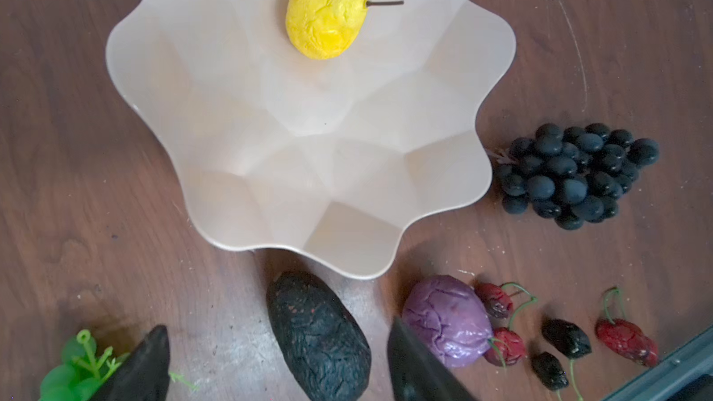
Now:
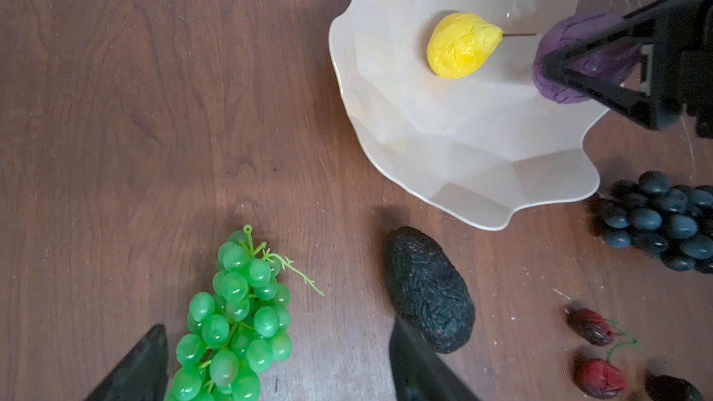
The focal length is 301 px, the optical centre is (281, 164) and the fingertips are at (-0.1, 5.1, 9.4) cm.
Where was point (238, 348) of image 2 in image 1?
out of view
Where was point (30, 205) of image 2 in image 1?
out of view
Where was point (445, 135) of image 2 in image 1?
[328, 133]
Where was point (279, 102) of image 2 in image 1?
[99, 141]
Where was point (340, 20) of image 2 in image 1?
[127, 28]
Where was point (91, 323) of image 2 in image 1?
out of view
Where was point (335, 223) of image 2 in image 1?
[209, 279]
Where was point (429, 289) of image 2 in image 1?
[314, 355]
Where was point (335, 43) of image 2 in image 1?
[121, 71]
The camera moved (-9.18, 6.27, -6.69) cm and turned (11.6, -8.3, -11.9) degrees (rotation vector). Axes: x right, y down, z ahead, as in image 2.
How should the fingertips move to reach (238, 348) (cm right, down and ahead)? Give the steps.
Match in image 1: out of view, so can't triangulate
Estimated depth ≈ 20.8 cm
Right of the camera ≈ -2.9 cm
Down from the camera ≈ 11.8 cm
From the fingertips = (right, down, depth) - fingertips = (-2.9, 11.8, 20.8) - (-0.1, 5.1, 9.4) = (-2.8, 6.7, 11.4) cm
Would closing now pinch that exact spot? no
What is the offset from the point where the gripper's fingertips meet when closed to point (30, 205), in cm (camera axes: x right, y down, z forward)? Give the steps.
Match in image 1: out of view, so can't triangulate
Estimated depth ≈ 25.3 cm
Right of the camera ≈ -21.1 cm
Down from the camera ≈ 3.2 cm
From the fingertips = (right, down, depth) - fingertips = (-21.1, 3.2, 25.3) - (-0.1, 5.1, 9.4) = (-21.0, -1.9, 15.9) cm
Would closing now pinch that exact spot? no
